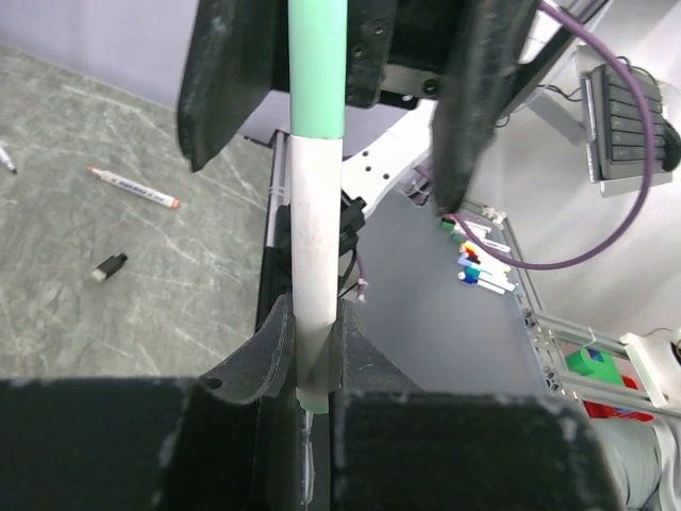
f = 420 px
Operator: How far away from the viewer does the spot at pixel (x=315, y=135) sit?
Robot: 9.8 cm.
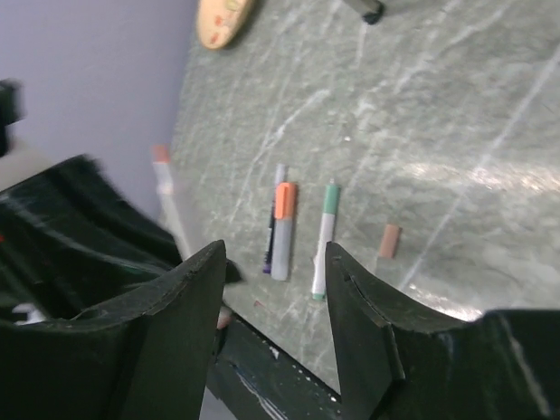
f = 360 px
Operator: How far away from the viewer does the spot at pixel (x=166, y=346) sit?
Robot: 8.0 cm.
